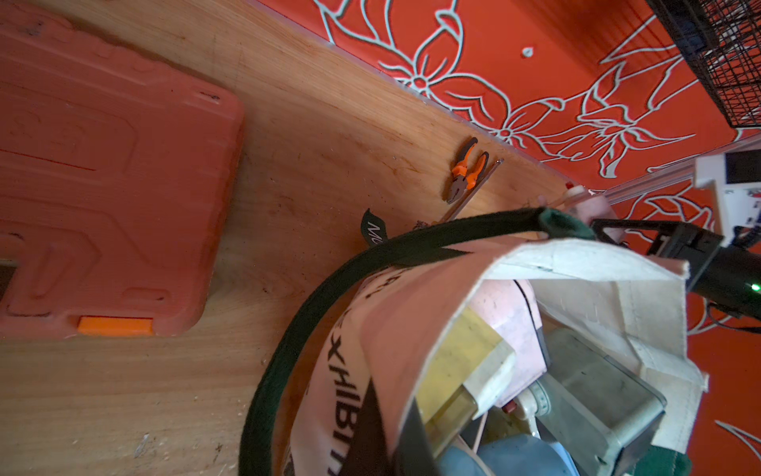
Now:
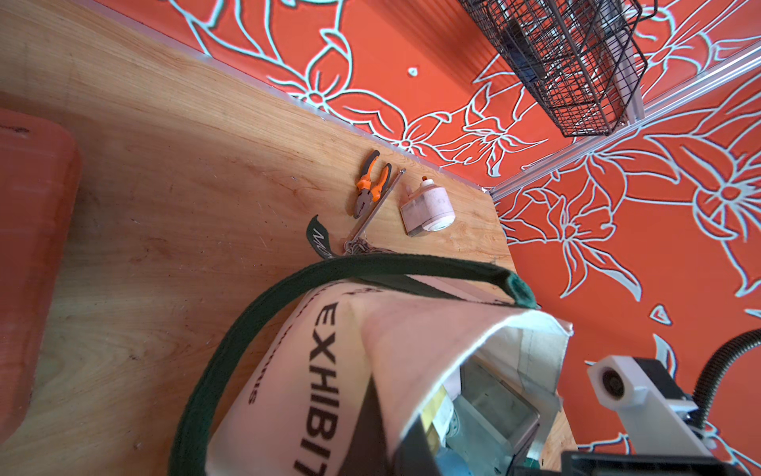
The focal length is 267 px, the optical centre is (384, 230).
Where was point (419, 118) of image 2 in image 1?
[526, 105]
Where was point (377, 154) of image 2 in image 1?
[475, 141]
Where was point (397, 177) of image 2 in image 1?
[493, 167]
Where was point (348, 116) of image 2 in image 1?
[449, 101]
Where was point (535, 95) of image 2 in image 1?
[700, 70]
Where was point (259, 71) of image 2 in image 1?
[372, 57]
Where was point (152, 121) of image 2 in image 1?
[289, 99]
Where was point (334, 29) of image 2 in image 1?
[450, 9]
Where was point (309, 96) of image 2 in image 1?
[414, 81]
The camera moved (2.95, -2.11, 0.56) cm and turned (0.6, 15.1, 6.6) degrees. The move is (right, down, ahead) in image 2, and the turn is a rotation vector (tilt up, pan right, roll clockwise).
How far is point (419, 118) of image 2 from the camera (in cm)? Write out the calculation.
Same point in image 1: (526, 105)
Lens distortion: small, but non-square pixels can throw off triangulation
Depth ≈ 55.1 cm
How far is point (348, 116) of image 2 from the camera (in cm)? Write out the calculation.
Same point in image 1: (449, 101)
Lens distortion: small, but non-square pixels can throw off triangulation
Depth ≈ 50.8 cm
